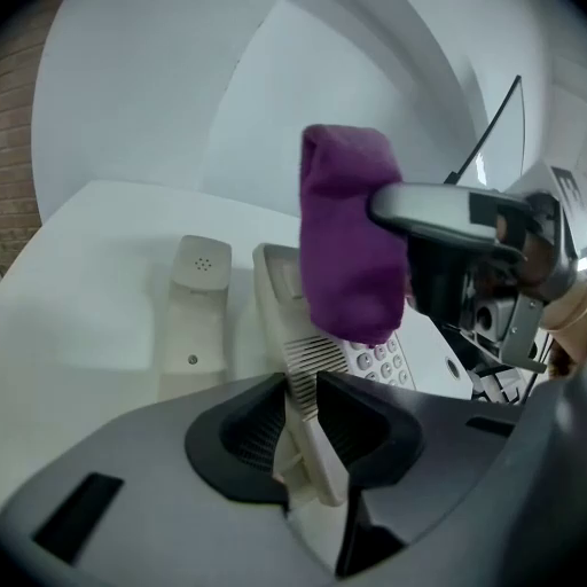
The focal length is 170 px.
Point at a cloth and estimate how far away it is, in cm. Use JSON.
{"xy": [353, 266], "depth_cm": 10.5}
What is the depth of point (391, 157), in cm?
8.6
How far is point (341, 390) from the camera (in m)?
0.063
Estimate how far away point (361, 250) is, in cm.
10.3
